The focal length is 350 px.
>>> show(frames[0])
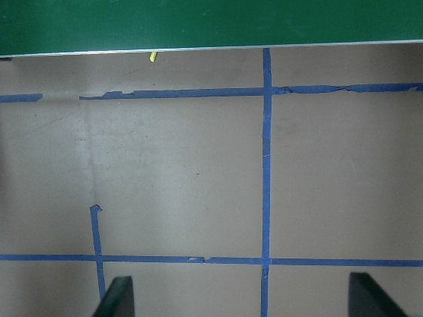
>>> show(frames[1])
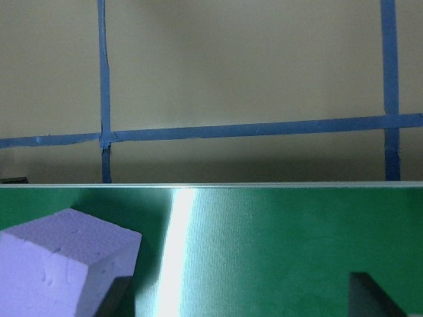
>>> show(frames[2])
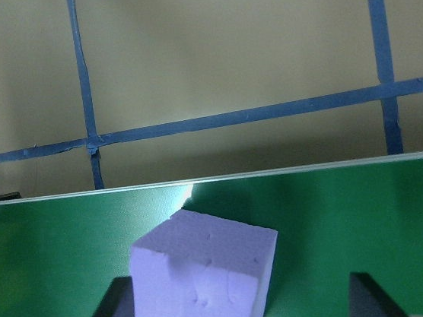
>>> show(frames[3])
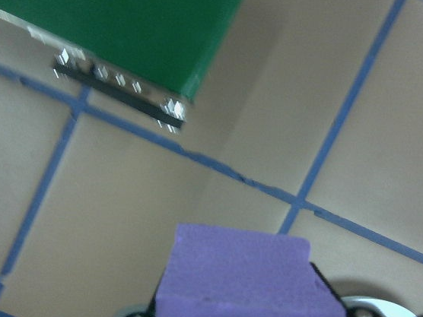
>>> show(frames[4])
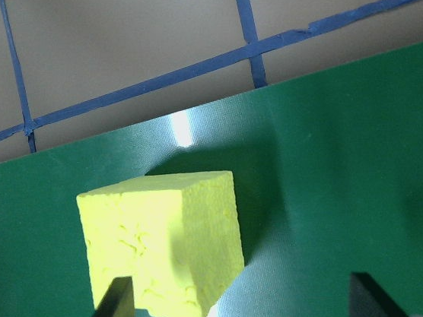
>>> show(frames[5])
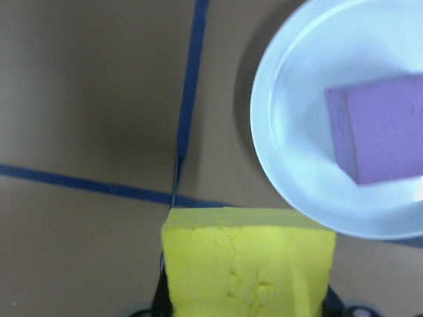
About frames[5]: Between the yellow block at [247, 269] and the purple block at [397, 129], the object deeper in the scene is the purple block.
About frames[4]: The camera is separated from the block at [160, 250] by 161 mm.
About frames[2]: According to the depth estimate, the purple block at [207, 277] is 171 mm from the camera.
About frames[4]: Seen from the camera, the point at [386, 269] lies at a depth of 176 mm.
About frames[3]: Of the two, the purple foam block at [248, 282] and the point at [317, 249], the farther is the point at [317, 249].
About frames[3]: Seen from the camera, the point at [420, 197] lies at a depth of 367 mm.
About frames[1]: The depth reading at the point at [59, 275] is 205 mm.
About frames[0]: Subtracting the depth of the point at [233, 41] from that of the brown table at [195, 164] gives 111 mm.
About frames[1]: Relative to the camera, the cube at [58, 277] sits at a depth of 205 mm.
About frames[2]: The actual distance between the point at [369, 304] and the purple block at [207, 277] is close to 74 mm.
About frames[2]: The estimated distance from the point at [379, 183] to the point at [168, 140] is 169 mm.
